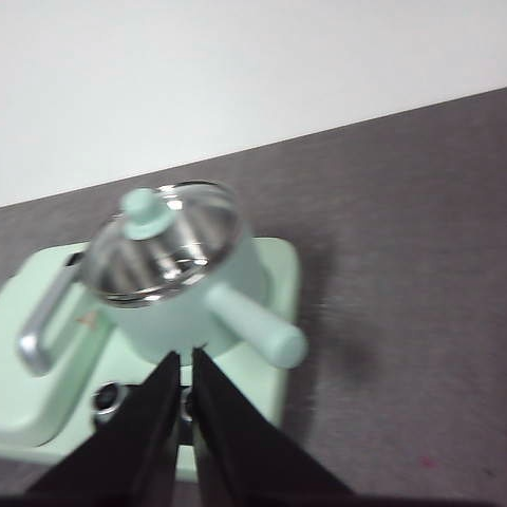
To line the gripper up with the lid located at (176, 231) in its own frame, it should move 0.007 m to the left and 0.065 m down.
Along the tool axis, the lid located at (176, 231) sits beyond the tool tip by 0.300 m.
